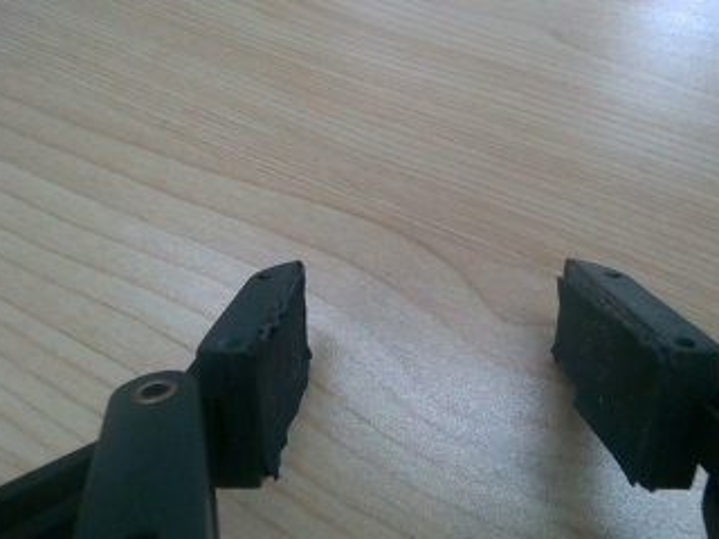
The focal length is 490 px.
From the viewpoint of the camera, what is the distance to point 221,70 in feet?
0.562

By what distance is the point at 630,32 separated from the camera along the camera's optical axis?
16.4 centimetres

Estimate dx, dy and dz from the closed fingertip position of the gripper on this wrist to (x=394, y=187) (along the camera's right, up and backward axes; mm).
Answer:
(-6, 32, -26)

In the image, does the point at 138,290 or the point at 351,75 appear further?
the point at 351,75

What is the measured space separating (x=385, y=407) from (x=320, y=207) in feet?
0.191

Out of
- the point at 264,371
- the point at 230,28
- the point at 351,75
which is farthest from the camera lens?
the point at 230,28

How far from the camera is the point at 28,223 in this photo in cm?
14.3

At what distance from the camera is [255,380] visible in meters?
0.068

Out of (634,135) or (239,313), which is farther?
(634,135)

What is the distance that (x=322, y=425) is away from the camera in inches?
4.16

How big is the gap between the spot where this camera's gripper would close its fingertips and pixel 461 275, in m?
0.015

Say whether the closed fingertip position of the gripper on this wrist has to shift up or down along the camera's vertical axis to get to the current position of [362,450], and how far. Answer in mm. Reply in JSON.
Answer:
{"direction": "down", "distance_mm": 29}

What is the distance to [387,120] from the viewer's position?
0.151 m

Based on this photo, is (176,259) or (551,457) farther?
(176,259)

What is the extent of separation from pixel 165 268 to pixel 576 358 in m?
0.102

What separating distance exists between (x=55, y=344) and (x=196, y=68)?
0.339ft

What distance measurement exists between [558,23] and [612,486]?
153 millimetres

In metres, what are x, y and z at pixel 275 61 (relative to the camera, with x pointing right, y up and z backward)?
(-0.029, 0.072, -0.171)

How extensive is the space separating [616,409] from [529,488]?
0.032 m

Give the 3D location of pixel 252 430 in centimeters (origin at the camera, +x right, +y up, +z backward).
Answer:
(-1.5, -2.3, -7.0)

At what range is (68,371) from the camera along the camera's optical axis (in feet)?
0.387

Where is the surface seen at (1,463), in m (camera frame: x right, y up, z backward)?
(-0.077, -0.042, -0.109)

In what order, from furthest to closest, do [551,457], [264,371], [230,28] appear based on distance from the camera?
[230,28] > [551,457] > [264,371]

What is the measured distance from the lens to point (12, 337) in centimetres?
12.4

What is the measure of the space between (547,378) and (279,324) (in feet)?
0.207

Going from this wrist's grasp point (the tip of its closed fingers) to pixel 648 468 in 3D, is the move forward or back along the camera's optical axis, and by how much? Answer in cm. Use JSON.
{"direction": "back", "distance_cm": 4.5}

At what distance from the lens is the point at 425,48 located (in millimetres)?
168
